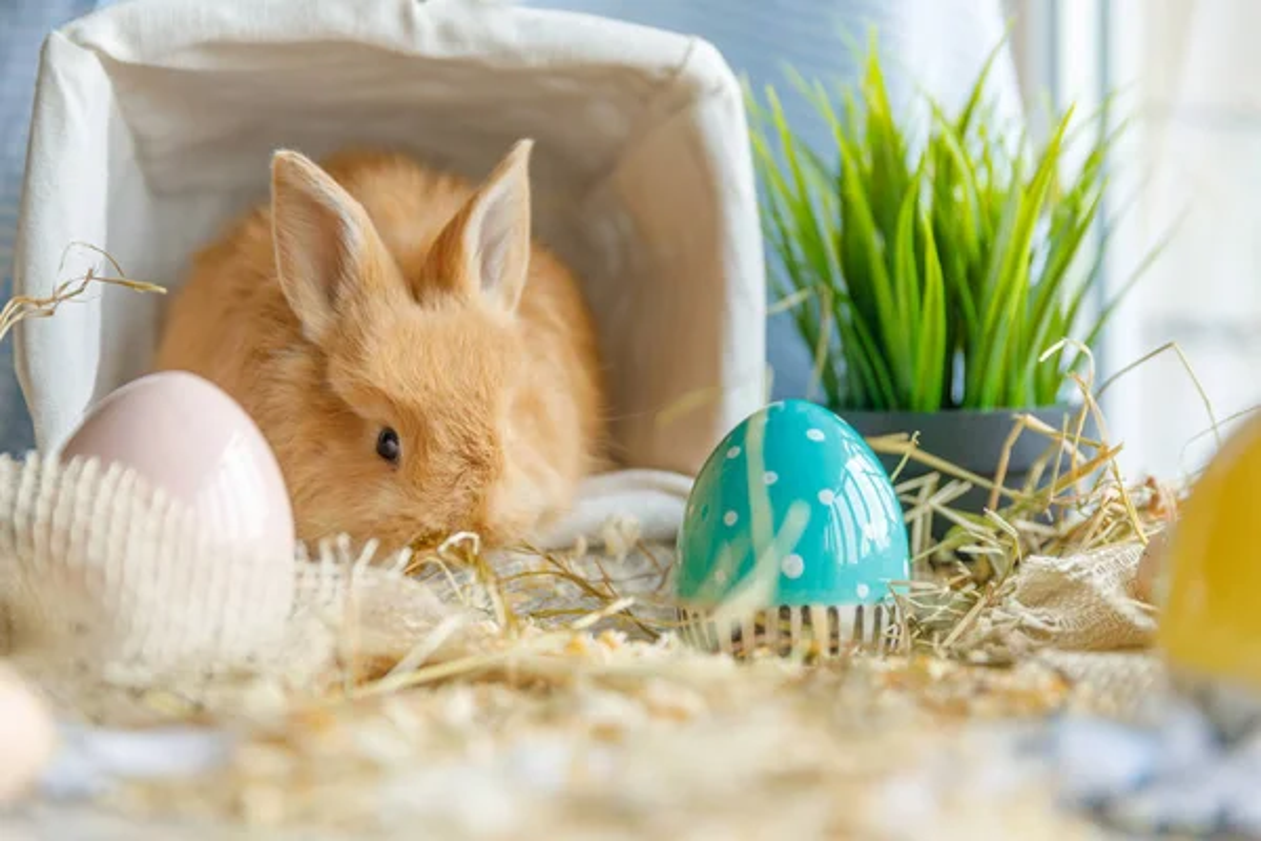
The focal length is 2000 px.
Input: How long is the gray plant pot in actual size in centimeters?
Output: 7.5cm
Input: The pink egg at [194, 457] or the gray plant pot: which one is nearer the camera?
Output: The pink egg
